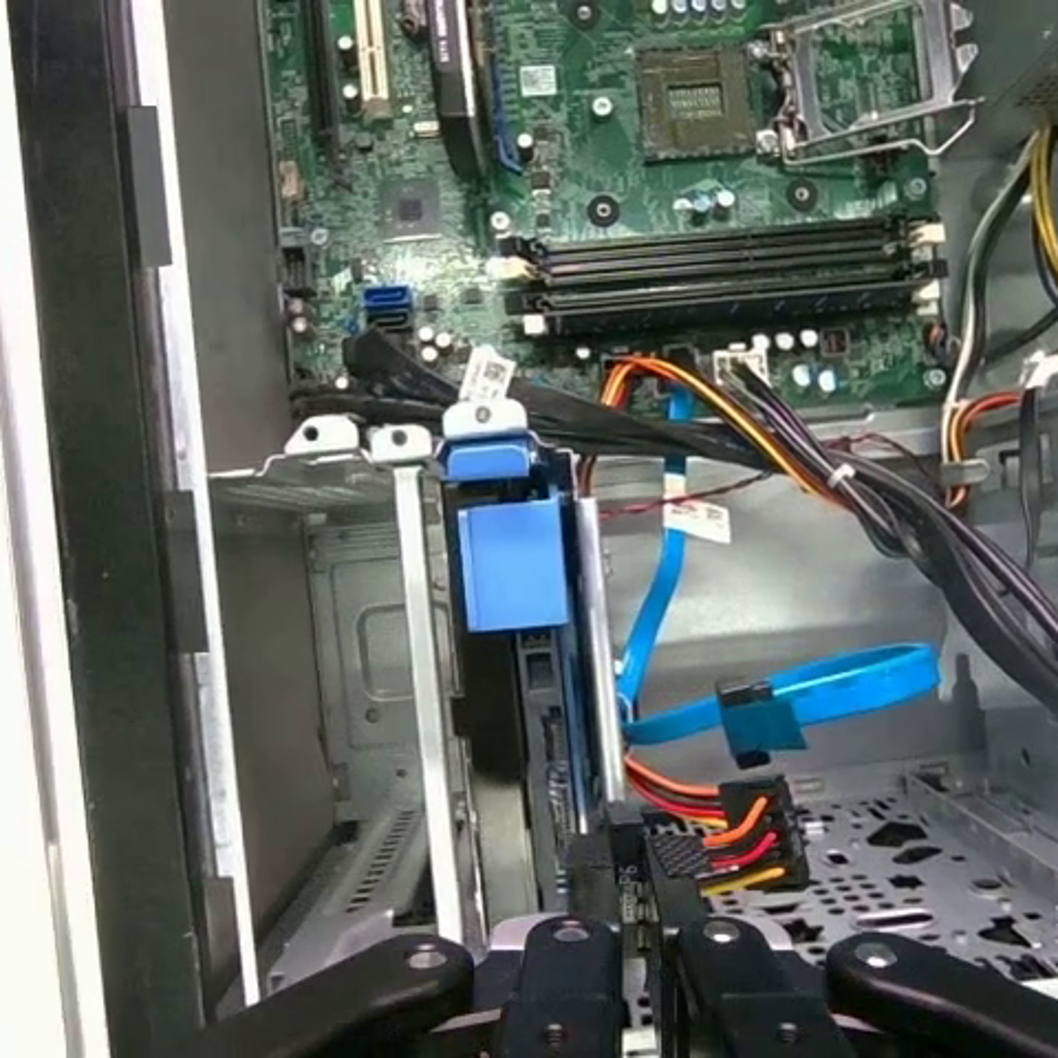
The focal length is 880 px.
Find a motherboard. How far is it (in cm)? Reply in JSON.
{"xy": [567, 186], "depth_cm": 32.7}
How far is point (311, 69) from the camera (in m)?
0.313
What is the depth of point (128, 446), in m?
0.165
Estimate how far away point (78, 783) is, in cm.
16.4
